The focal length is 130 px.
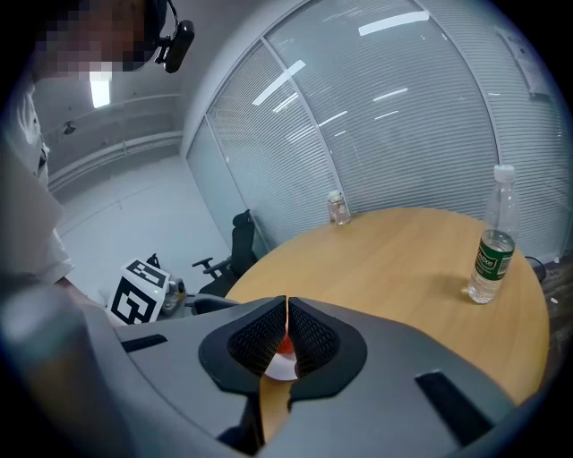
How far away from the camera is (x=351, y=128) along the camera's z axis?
0.651m

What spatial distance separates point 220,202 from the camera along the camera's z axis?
5.923ft

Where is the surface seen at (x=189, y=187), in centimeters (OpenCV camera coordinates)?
(-170.4, -72.5, 199.8)

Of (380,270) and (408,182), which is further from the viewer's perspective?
(408,182)

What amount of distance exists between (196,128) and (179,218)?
1.406 m

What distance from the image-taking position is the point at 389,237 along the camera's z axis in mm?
409

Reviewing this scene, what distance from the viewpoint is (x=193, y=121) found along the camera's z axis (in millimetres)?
1384

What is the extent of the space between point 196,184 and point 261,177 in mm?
1632

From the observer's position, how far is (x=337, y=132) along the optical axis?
0.705 meters

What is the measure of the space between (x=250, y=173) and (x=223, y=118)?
715 millimetres

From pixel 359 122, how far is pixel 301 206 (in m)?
0.720

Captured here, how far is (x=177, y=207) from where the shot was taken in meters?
1.864

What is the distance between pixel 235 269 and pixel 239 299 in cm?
96.9

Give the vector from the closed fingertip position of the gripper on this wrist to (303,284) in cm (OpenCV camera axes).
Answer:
(5.5, 11.6, 28.9)

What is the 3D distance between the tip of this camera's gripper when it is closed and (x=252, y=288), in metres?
0.425

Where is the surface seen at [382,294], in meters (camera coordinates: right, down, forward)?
(0.207, 0.143, 0.241)

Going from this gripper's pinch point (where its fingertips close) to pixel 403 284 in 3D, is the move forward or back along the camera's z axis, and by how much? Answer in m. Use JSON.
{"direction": "forward", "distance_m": 0.127}

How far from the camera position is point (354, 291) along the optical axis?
0.947 feet

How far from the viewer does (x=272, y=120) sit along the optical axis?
0.883 meters

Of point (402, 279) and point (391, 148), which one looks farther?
point (391, 148)

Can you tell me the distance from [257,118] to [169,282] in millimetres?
1283

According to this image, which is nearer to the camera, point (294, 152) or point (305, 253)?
point (305, 253)

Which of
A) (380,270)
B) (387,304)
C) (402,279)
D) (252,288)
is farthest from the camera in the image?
(252,288)

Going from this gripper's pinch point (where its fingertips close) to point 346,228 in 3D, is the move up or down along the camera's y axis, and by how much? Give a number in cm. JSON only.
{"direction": "up", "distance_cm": 5.5}

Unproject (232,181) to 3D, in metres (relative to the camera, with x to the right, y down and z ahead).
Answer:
(-0.637, -0.555, 1.454)

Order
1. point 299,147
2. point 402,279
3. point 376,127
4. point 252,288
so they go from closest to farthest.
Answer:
point 402,279 < point 252,288 < point 376,127 < point 299,147

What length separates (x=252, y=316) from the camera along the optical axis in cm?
7.4
